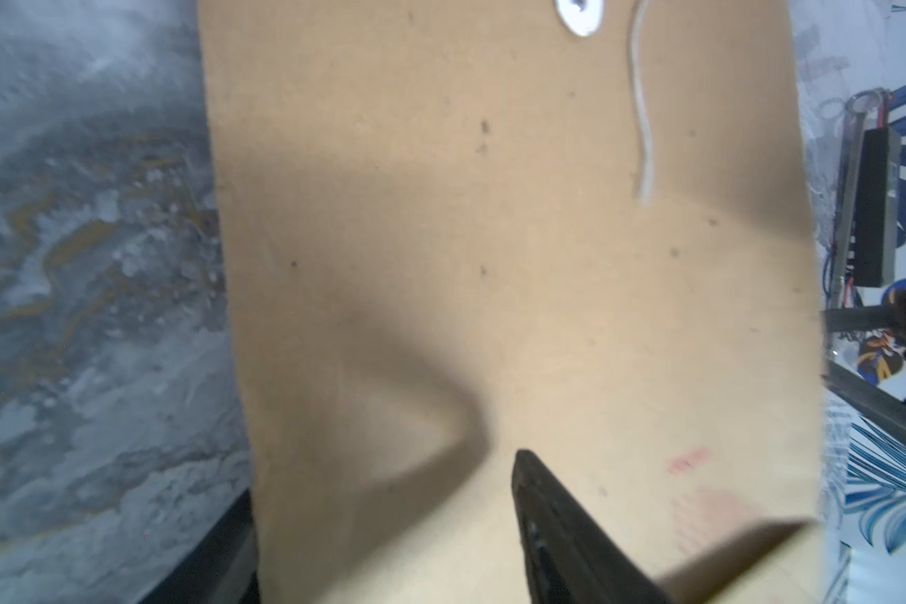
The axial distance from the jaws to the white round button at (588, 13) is 0.093 metres.
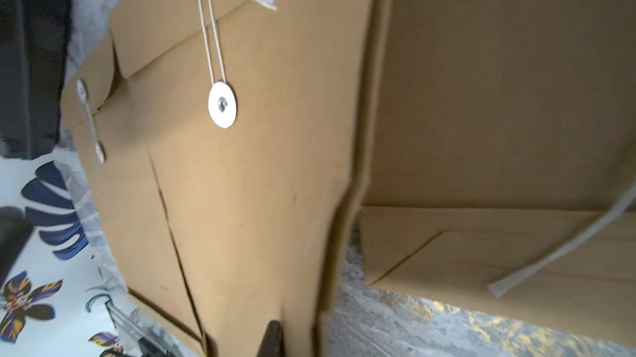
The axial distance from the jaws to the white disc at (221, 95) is 0.081 metres.
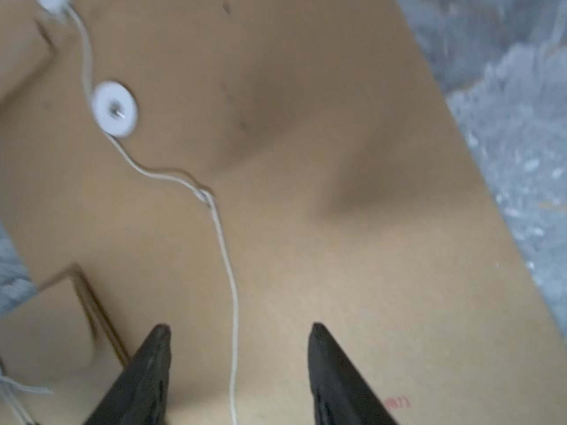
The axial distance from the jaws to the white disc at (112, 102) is 0.085 metres.
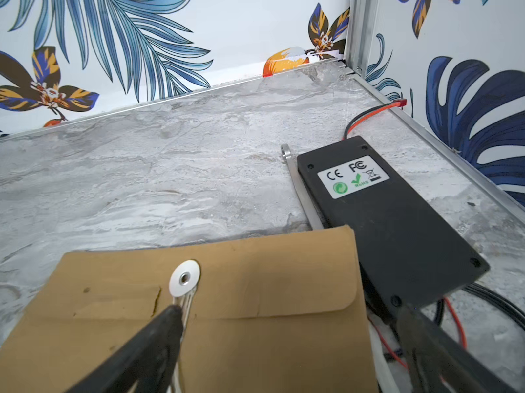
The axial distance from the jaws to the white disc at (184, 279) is 0.059 metres.
